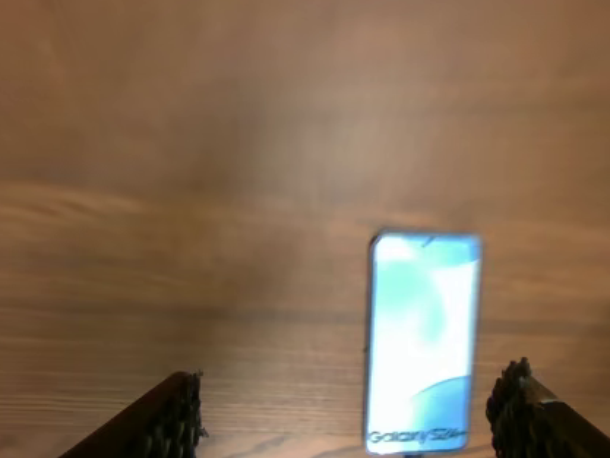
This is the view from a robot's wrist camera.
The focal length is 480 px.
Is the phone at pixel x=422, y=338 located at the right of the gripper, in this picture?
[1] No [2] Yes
2
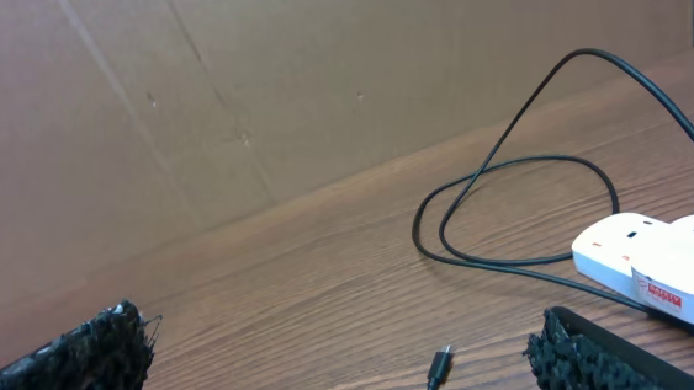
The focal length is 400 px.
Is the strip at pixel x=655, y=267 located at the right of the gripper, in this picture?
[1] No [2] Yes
2
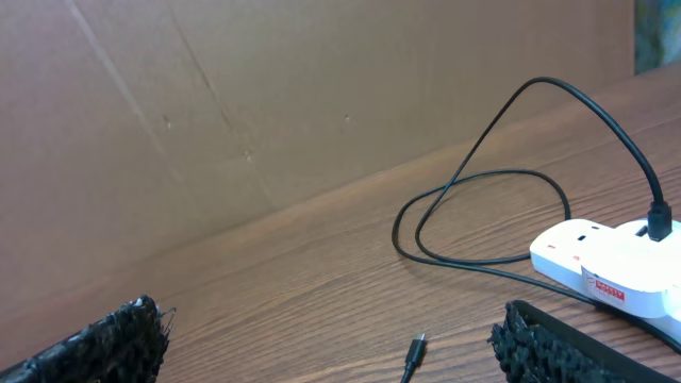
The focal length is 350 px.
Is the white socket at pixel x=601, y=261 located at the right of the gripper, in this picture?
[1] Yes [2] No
1
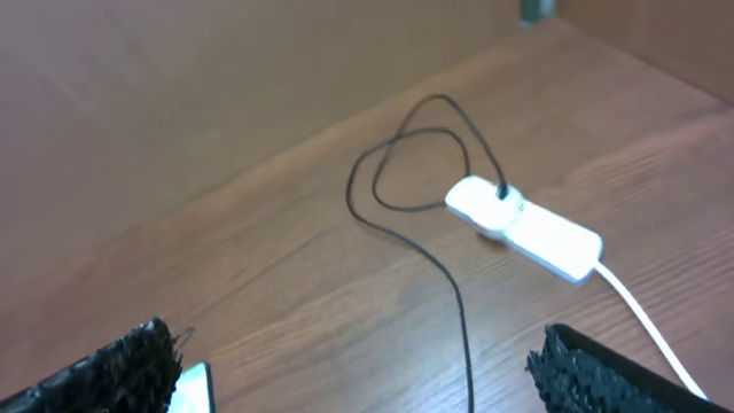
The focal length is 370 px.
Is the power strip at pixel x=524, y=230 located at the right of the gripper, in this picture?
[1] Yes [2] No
1
